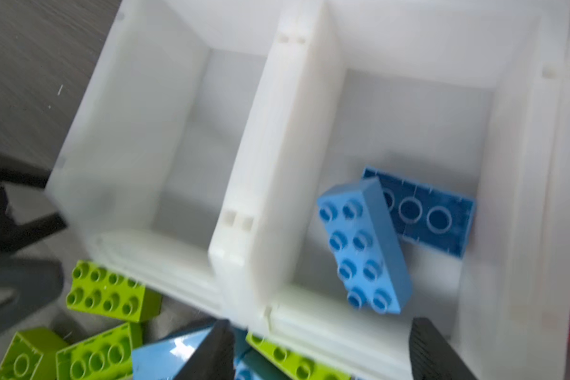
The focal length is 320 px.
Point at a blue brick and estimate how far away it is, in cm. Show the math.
Position in the image: (364, 245)
Edges: (344, 184), (386, 312)
Span in pixels = sqrt((386 - 344)**2 + (312 - 184)**2) = 135 px
Physical span ~ 6.7 cm
Depth = focal length * physical span / span in pixels = 320 * 6.7 / 135 = 15.9 cm
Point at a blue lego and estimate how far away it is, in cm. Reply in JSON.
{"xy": [431, 215], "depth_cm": 18.0}
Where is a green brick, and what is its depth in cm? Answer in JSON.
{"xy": [25, 375], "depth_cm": 22.3}
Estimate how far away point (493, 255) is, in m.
0.130
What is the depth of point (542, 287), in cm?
11.2
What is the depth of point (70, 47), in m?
0.318
